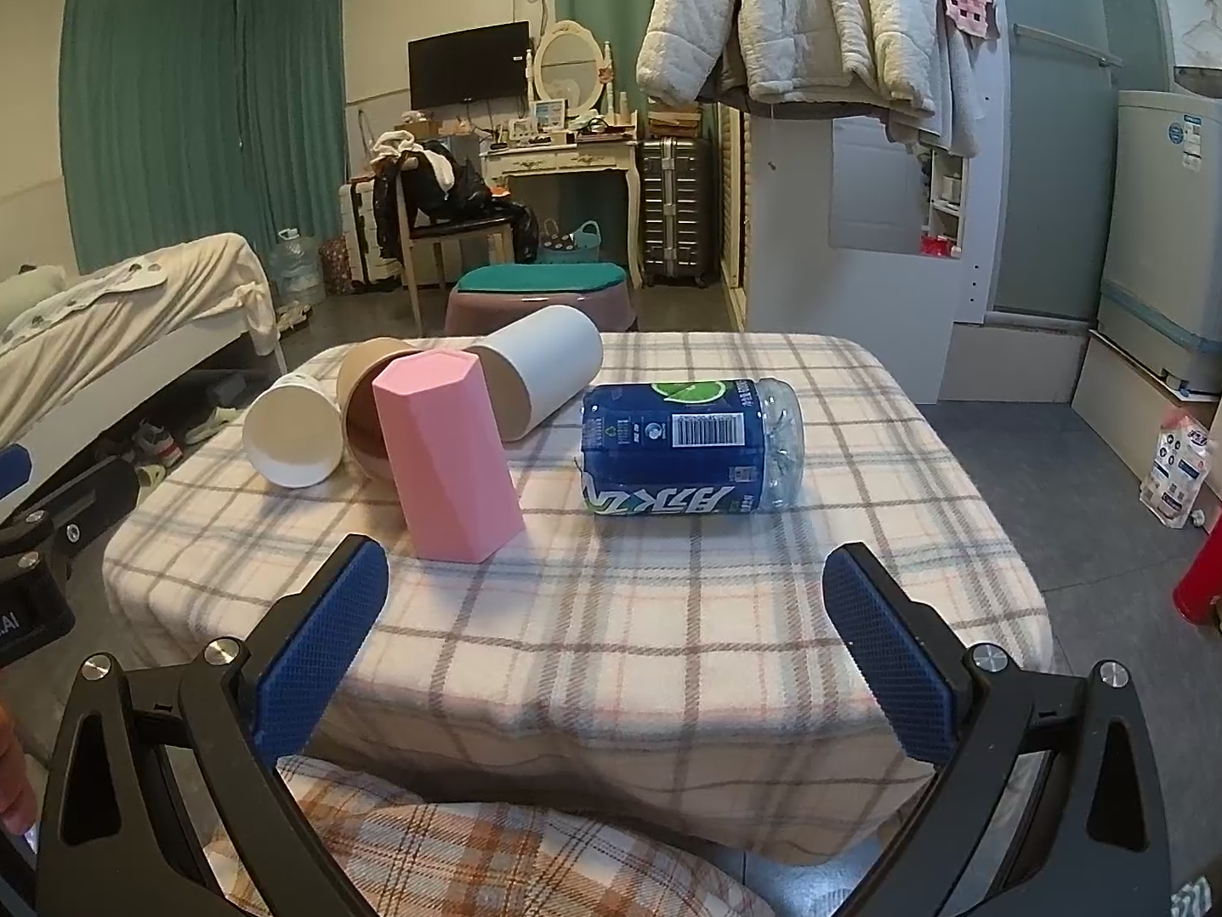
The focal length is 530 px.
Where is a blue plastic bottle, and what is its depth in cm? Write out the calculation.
Position in the image: (709, 447)
Opposite edges: (582, 449), (803, 444)
Span in the image = √((803 - 582)² + (449 - 444)²) = 221 px
True span ≈ 10.8 cm
Depth = focal length × true span / span in the image = 530 × 10.8 / 221 = 25.9 cm
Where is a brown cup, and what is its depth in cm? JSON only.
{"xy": [355, 404], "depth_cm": 28.6}
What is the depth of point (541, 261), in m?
1.991
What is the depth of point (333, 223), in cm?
304.3
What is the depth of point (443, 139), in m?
2.359
